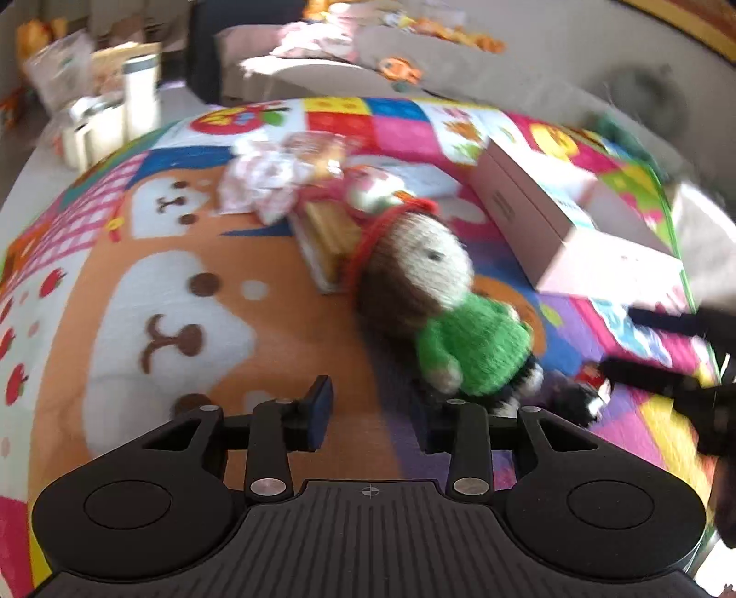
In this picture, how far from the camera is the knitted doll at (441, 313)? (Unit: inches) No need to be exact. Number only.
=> 6
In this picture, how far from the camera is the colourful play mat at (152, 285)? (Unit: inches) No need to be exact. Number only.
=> 7
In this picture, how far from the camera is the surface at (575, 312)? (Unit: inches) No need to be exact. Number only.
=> 10
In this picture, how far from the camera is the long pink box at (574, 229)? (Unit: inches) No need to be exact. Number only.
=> 9
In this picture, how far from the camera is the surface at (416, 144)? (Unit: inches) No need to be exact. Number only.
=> 17
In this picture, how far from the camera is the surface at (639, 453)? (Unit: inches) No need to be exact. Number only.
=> 7
